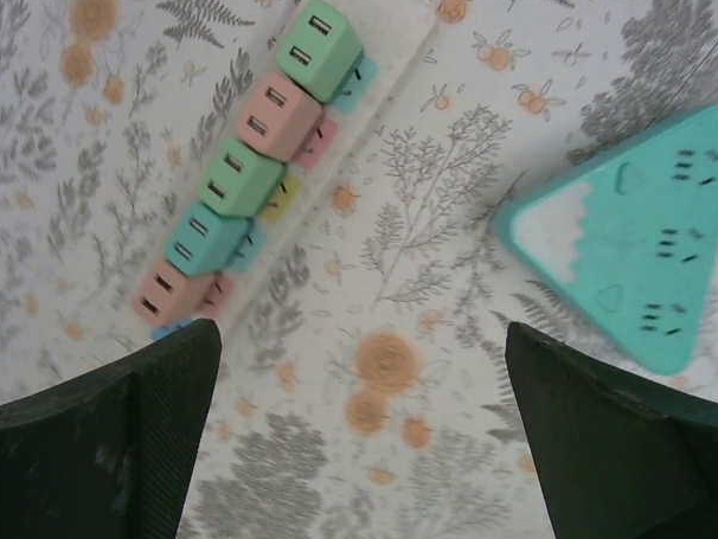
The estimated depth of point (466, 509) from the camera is 335 millimetres.
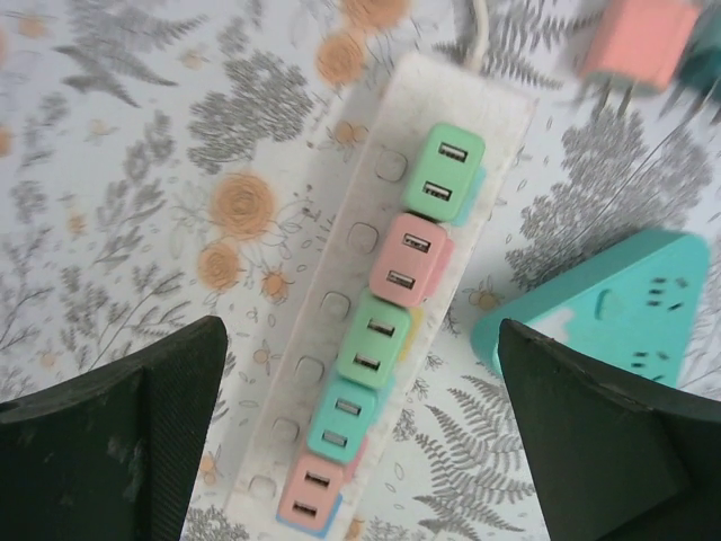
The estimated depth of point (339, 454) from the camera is 216 millimetres.
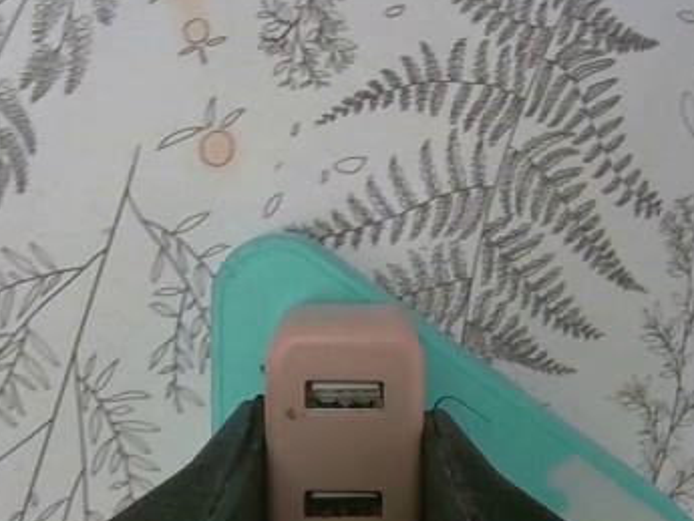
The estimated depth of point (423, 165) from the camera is 208 millimetres.
